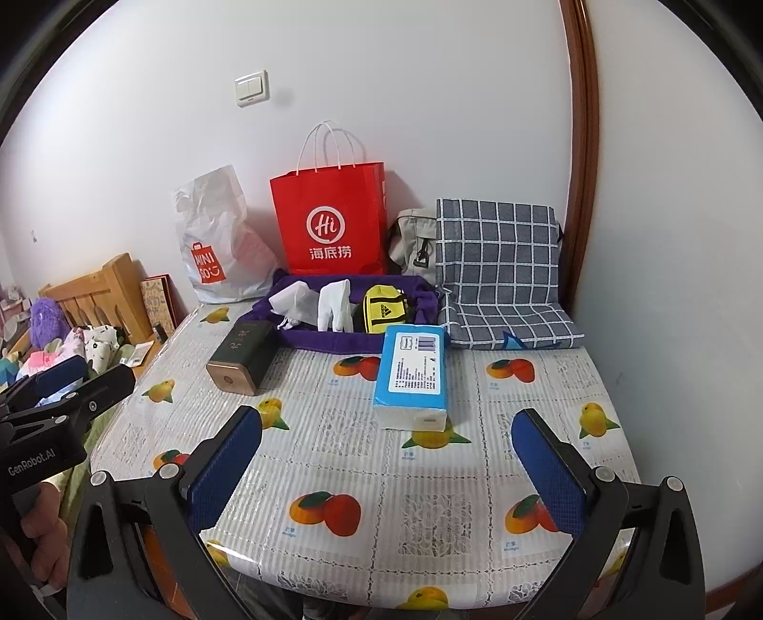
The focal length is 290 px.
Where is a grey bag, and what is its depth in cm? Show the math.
Pixel: (415, 243)
Edge pixels: (411, 208), (411, 275)
Span in the image = 275 - 208 = 67 px
Physical span: about 14.6 cm
Distance = focal length * physical span / span in the image = 290 * 14.6 / 67 = 63.2 cm
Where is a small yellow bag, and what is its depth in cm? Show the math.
Pixel: (382, 308)
Edge pixels: (361, 317), (405, 296)
Span in the image = sqrt((405 - 361)^2 + (317 - 296)^2) = 49 px
Physical span: about 9.1 cm
Distance = focal length * physical span / span in the image = 290 * 9.1 / 49 = 53.9 cm
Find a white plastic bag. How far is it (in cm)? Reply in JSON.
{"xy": [215, 243], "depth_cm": 53.3}
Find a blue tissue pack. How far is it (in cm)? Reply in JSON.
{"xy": [413, 375], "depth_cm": 37.4}
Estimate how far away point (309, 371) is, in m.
0.47
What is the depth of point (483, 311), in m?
0.55
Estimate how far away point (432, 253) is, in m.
0.61
